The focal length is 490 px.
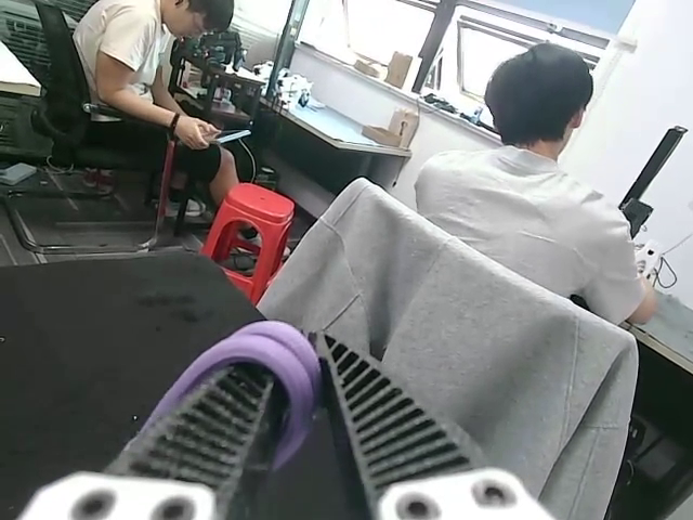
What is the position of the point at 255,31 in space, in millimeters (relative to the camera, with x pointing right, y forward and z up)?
(-529, 3090, 1403)

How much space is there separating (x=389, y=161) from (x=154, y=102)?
1.343 metres

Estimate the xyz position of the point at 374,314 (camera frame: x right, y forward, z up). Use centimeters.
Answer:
(5.5, 75.9, -9.3)

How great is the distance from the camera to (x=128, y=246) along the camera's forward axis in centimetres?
204.9

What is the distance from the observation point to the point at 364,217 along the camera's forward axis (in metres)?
0.753

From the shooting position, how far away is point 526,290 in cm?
62.4

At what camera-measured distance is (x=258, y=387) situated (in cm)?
10.6

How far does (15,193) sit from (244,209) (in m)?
1.053

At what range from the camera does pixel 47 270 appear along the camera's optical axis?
2.272 ft

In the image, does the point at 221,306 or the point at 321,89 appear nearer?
the point at 221,306

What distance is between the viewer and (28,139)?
7.190 feet

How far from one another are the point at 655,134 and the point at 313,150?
1.723 metres

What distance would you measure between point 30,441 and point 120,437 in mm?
80

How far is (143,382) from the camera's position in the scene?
0.572 meters

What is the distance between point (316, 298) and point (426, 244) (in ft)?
0.714

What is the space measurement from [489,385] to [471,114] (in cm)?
223.7

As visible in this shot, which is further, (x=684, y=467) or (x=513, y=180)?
(x=684, y=467)

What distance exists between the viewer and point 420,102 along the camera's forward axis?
279.7 cm

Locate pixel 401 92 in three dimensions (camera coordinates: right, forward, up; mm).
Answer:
(365, 2873, 952)

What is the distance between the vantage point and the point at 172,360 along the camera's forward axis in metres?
0.620

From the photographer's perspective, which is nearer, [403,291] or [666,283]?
[403,291]

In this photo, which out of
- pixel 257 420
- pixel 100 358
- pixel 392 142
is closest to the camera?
pixel 257 420

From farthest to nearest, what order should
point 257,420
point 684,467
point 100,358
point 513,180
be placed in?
point 684,467 → point 513,180 → point 100,358 → point 257,420
